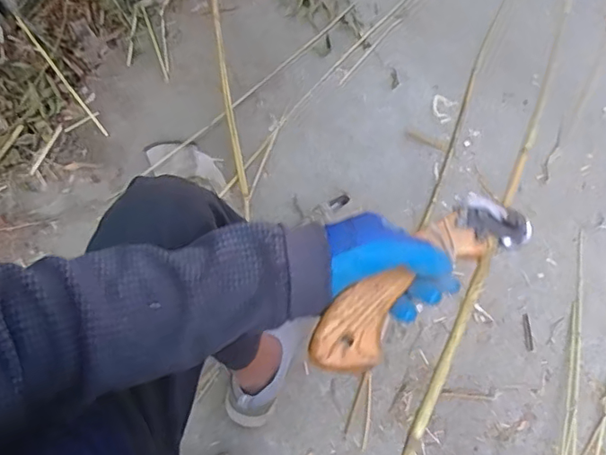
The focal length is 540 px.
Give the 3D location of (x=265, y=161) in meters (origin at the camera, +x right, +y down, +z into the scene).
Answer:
(-0.070, -0.122, 1.016)

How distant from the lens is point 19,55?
1071 mm

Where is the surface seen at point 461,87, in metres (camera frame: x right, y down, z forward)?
(0.316, -0.278, 1.078)

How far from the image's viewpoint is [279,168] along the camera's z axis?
1019mm

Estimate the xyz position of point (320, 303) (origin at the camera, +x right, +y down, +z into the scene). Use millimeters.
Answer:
(14, 58, 410)

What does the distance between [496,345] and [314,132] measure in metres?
0.520

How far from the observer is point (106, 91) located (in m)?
1.076

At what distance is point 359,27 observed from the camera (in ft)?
3.706

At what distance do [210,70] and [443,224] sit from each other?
76.1 centimetres

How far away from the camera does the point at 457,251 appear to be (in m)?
0.444

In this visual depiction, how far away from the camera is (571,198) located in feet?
3.284

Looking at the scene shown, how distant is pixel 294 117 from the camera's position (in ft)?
3.496

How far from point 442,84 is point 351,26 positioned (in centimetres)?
22.5

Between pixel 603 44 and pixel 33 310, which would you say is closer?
pixel 33 310

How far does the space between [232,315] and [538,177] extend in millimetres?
812

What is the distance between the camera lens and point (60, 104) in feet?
3.436

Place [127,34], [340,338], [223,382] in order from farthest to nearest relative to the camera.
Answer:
[127,34] > [223,382] > [340,338]

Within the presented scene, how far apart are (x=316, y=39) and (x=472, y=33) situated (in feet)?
1.053

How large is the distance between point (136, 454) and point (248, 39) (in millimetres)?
889

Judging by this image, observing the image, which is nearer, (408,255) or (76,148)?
(408,255)

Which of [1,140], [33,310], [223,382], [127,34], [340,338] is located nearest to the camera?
[33,310]

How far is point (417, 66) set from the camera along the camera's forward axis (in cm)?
109.6

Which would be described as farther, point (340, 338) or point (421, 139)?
point (421, 139)
